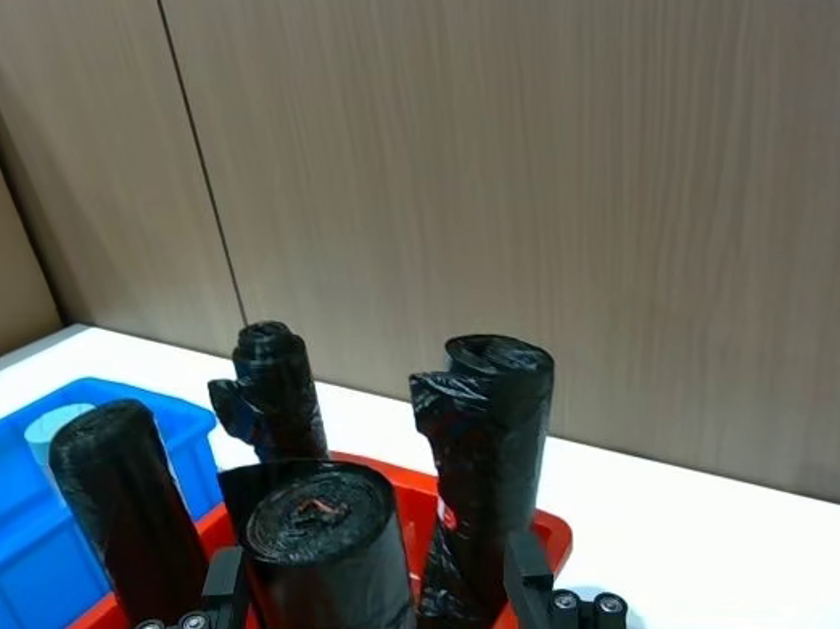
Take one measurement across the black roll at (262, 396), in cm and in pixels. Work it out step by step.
Physical size ≈ 5.3 cm
Edges: (214, 407), (313, 385)
Size in pixels = √((313 − 214)² + (407 − 385)²) = 101 px
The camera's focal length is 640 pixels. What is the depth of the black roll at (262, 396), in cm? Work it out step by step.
Distance = focal length × physical size / size in pixels = 640 × 5.3 / 101 = 33.6 cm
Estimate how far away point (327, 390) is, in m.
0.610
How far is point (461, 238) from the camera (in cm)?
45.5
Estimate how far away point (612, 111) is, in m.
0.355
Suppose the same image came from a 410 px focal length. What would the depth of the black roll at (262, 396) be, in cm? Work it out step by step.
Distance = focal length × physical size / size in pixels = 410 × 5.3 / 101 = 21.5 cm
